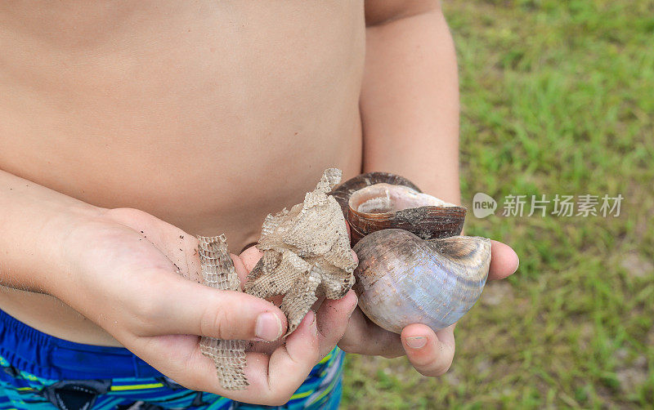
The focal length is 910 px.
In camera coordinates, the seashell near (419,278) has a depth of 41.0 centimetres.
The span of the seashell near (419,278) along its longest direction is 6.0 centimetres.
